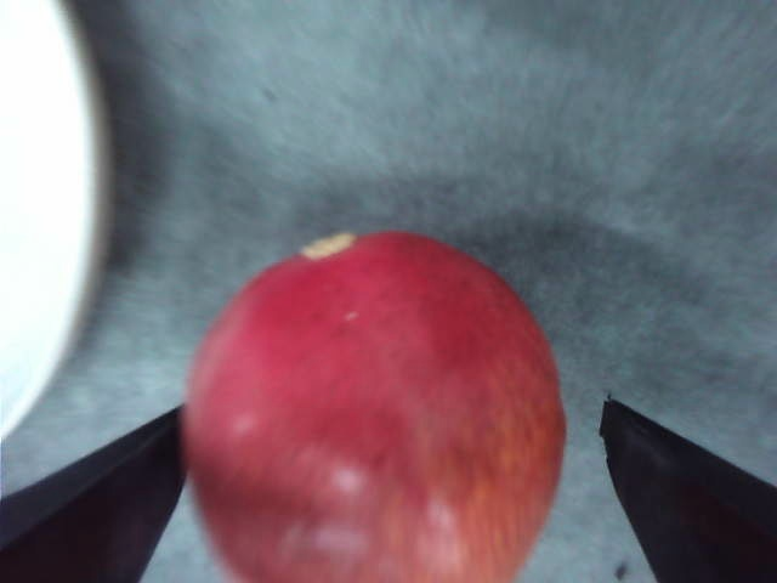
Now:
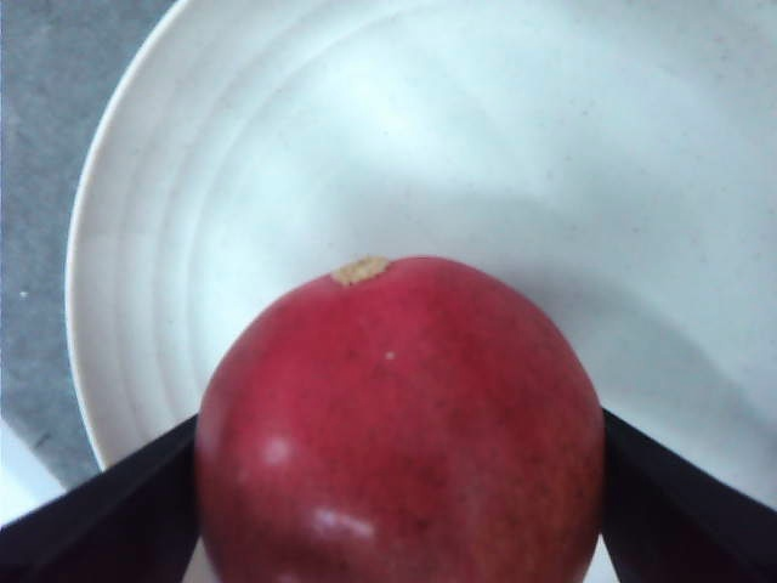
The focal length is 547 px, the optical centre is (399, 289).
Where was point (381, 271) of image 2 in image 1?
moved
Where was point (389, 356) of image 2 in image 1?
moved
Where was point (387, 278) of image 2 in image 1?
moved
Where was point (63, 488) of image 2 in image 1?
out of view
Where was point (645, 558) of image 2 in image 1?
on the gripper
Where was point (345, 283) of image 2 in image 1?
moved
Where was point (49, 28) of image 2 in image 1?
out of view
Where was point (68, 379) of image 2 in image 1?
out of view
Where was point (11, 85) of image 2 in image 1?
out of view
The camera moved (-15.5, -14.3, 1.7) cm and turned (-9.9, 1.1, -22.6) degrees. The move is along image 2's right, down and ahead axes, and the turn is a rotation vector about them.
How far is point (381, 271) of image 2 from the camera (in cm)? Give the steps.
Match in image 1: it moved, so can't triangulate
Depth by eye ≈ 9.3 cm
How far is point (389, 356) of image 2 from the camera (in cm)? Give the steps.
Match in image 1: it moved, so can't triangulate
Depth by eye ≈ 7.9 cm
